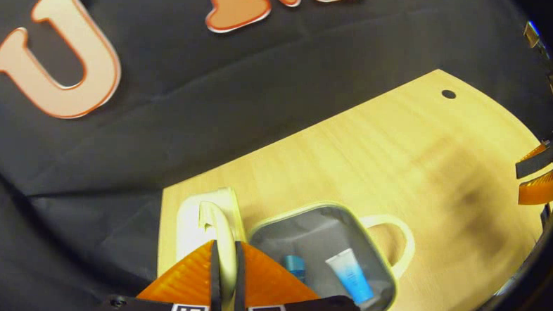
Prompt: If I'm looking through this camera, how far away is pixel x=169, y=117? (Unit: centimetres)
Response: roughly 43.1 centimetres

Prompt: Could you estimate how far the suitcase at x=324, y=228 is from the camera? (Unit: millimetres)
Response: roughly 325 millimetres

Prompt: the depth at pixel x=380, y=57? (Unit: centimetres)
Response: roughly 40.4 centimetres

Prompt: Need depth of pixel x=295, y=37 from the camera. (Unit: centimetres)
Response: roughly 37.4 centimetres

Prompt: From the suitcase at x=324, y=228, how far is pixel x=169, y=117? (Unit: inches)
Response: roughly 15.2 inches

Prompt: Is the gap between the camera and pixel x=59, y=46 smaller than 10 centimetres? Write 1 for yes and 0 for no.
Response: 0

